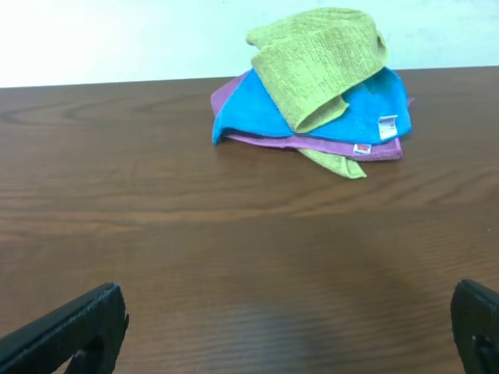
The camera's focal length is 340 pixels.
whats the distance gripper tips -> the blue cloth at (375, 98)
Tell me briefly. -> 345 millimetres from the fingertips.
How far do I shift left or right to line up with the small white label at (387, 121)? Tell me briefly. -> That's 121 millimetres right.
How much reach is still needed along the approach axis to get level with the purple cloth at (387, 151)? Tell me briefly. -> Close to 295 millimetres.
Which side of the fingers is the purple cloth at (387, 151) on, and how far over? Tell me briefly. -> Should be 118 millimetres right.
How far forward must the end effector still travel before its fingertips draw level with the small white label at (387, 121)? Tell me briefly. -> 318 millimetres more.
